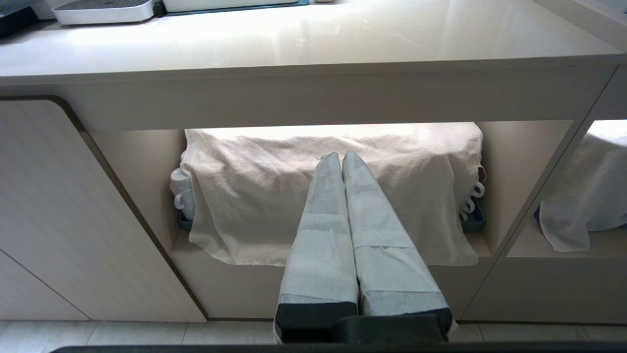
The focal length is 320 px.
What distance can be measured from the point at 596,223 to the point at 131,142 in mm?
1092

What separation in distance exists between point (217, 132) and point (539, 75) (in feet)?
2.199

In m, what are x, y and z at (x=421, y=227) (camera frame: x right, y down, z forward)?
(0.253, 0.112, 0.755)

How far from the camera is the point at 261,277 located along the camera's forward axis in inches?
33.74

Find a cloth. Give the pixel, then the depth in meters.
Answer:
(255, 196), 0.779 meters

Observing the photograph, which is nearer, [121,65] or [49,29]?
[121,65]

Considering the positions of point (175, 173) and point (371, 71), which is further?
point (175, 173)

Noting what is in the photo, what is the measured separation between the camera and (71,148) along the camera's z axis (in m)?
0.555

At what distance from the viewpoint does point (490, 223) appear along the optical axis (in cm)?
77.0

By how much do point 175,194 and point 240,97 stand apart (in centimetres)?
41.0

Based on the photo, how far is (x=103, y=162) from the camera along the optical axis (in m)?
0.583

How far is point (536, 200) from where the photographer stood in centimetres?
62.3

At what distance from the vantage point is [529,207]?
0.638 meters

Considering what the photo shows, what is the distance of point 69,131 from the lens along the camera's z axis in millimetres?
528

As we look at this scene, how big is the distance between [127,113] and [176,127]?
0.255 ft

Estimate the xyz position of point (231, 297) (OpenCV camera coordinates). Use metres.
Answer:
(-0.249, 0.350, 0.948)

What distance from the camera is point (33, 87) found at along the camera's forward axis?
485 millimetres

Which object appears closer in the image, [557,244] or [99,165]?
[99,165]
